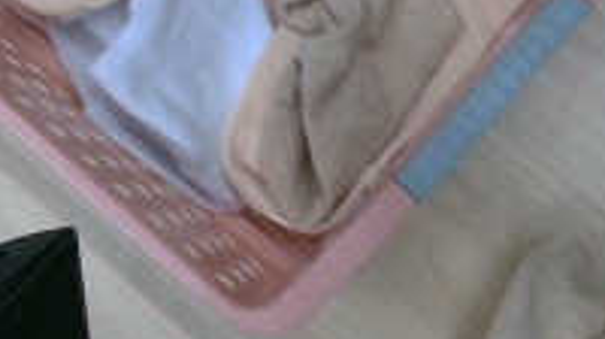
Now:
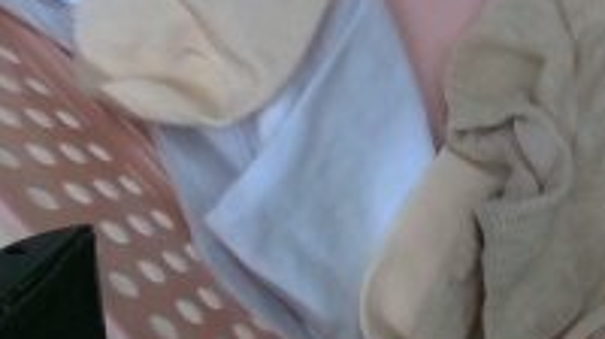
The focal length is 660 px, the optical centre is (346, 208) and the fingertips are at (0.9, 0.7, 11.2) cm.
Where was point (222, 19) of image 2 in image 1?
out of view
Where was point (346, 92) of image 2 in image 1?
out of view
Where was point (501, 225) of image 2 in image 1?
[312, 52]
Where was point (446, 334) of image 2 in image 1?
[280, 144]
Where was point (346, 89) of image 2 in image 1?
out of view
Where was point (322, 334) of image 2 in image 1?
[191, 168]
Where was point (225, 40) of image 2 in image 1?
out of view
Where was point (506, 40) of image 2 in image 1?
out of view
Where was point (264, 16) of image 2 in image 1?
out of view
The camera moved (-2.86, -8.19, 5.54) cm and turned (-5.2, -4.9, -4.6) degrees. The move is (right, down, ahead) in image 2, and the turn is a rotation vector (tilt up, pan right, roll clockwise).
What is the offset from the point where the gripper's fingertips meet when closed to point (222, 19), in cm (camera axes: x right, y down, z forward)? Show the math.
Same point in image 1: out of view, so can't triangulate
Depth by eye ≈ 19.5 cm
Right of the camera = (x - centre x) × depth / focal length = (222 - 346) × 19.5 / 660 = -3.7 cm
Down from the camera = (y - centre y) × depth / focal length = (19 - 208) × 19.5 / 660 = -5.6 cm
From the fingertips = (right, down, depth) - fingertips = (-3.7, -5.6, 19.5) - (0.9, 0.7, 11.2) = (-4.6, -6.3, 8.3) cm
Between the fingers? no
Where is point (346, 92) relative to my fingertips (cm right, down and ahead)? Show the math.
Same point in image 1: out of view, so can't triangulate
Depth by eye ≈ 19.8 cm
Right of the camera = (x - centre x) × depth / focal length = (346 - 346) × 19.8 / 660 = 0.0 cm
Down from the camera = (y - centre y) × depth / focal length = (92 - 208) × 19.8 / 660 = -3.5 cm
From the fingertips = (right, down, depth) - fingertips = (0.0, -3.5, 19.8) - (0.9, 0.7, 11.2) = (-0.9, -4.2, 8.6) cm
Between the fingers? no
